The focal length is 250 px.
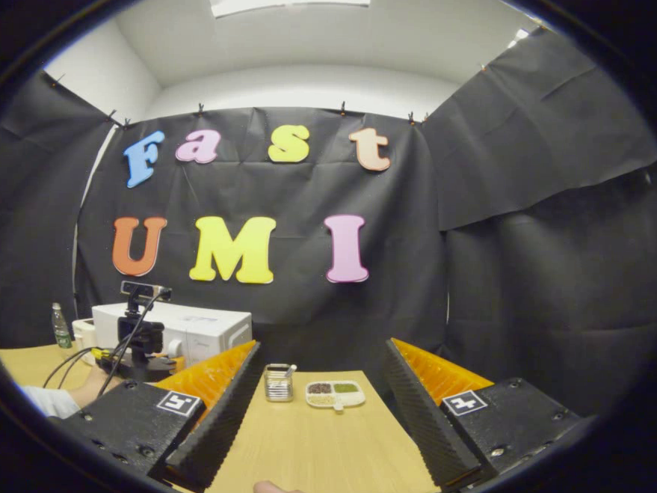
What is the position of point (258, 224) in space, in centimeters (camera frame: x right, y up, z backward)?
(-29.6, 10.8, -98.0)

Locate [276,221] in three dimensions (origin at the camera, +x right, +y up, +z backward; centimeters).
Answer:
(-22.1, 12.3, -99.3)

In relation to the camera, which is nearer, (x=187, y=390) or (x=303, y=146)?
(x=187, y=390)

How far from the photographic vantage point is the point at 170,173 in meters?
0.941

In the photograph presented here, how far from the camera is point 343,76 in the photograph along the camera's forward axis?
64.98 inches

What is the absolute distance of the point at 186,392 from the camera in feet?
0.230

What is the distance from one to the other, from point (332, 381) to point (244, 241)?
0.700 metres

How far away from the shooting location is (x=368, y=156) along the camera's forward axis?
1.092m

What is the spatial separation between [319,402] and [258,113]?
1.488m

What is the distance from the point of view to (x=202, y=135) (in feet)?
3.340

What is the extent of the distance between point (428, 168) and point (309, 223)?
69.8cm

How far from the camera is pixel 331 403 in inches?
19.73

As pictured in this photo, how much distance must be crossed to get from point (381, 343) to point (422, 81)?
8.524 ft

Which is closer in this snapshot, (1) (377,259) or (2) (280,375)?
(2) (280,375)

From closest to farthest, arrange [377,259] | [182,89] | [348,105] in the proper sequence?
1. [377,259]
2. [348,105]
3. [182,89]

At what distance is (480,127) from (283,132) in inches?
37.39

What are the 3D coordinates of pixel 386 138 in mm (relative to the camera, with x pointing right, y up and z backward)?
(314, 657, -1140)

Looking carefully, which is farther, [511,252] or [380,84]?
[380,84]

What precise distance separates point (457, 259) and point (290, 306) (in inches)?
28.25

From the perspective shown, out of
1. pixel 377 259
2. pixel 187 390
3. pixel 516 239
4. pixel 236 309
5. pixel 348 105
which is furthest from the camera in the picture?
pixel 348 105

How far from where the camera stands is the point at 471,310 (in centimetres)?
77.9

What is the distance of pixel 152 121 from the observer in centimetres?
97.7

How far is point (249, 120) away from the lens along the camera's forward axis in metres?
1.088
